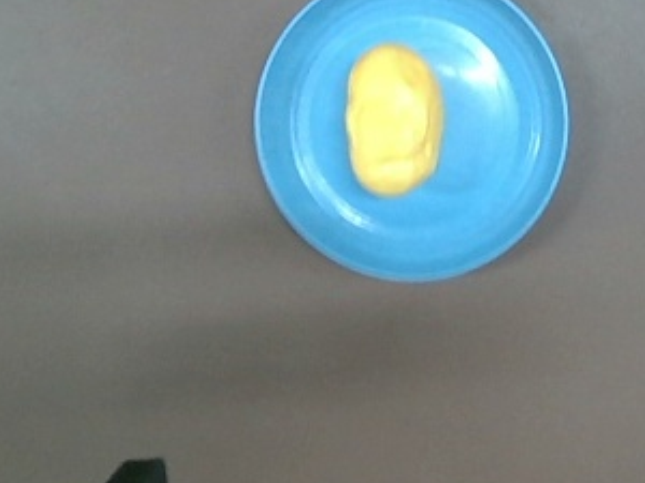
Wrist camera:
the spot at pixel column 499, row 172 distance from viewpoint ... 52.3 cm
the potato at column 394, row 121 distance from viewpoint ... 49.2 cm
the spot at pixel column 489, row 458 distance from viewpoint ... 56.4 cm
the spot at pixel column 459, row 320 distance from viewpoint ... 55.3 cm
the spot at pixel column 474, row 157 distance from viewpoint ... 52.6 cm
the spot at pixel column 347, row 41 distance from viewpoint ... 53.1 cm
